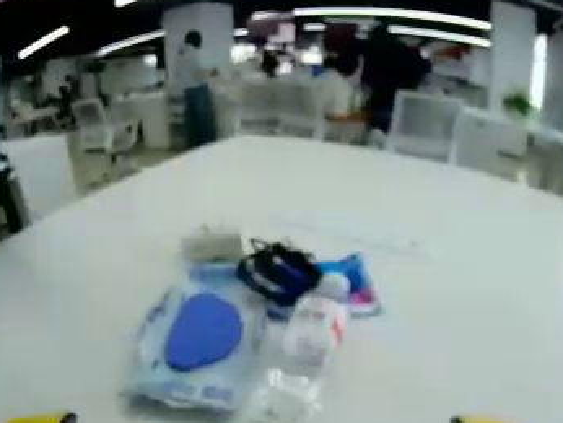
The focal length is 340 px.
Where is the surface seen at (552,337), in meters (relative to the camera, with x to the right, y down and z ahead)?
(0.348, 0.139, 0.316)

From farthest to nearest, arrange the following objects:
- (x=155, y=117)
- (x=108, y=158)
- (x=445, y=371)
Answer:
1. (x=155, y=117)
2. (x=108, y=158)
3. (x=445, y=371)

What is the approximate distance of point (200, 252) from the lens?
44.5 centimetres

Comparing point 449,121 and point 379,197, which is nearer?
point 379,197

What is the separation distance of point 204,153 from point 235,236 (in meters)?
0.647

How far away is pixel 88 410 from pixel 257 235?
36.3 cm

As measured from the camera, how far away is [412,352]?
12.41 inches

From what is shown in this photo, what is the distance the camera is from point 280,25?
130.50 inches

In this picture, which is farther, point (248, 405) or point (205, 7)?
point (205, 7)

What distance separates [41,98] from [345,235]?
19.837ft

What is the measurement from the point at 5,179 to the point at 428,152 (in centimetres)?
216.2

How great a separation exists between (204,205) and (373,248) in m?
0.331

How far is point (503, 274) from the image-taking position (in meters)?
0.445

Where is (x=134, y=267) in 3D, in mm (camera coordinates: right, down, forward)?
(-211, 76, 458)

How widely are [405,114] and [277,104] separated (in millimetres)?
1325

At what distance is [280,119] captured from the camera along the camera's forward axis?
3.050 metres

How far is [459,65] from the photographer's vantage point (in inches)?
191.22

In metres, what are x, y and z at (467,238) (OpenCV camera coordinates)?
(0.327, 0.036, 0.543)

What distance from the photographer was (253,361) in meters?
0.294

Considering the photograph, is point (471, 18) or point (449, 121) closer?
point (449, 121)

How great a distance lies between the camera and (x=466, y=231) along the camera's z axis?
565 mm

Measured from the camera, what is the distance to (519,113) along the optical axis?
108.72 inches

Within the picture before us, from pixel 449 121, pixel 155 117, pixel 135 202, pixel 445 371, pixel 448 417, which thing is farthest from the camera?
pixel 155 117
